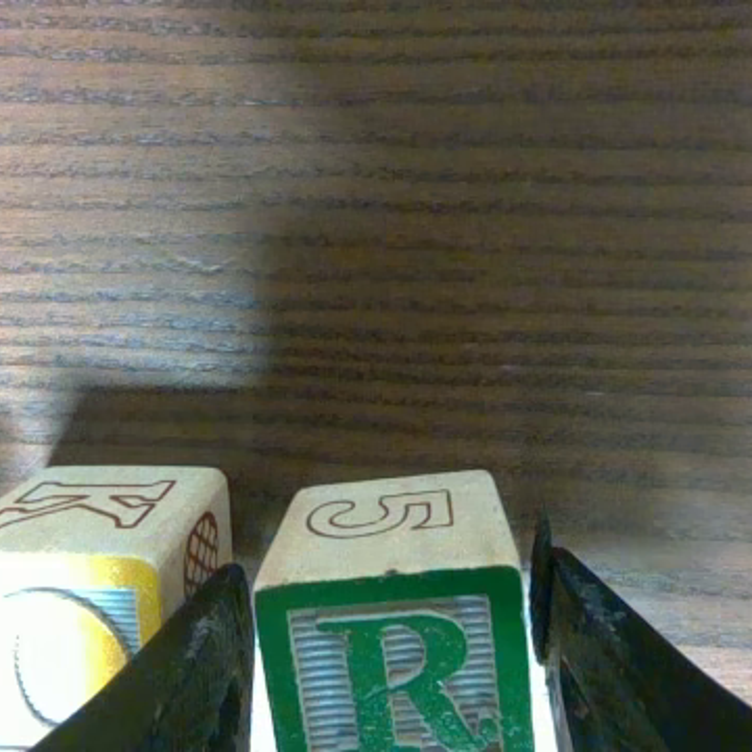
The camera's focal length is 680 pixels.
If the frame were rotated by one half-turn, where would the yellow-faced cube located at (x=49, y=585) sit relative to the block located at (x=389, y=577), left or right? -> Right.
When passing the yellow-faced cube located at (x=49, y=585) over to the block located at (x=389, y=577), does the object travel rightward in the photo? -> Yes.
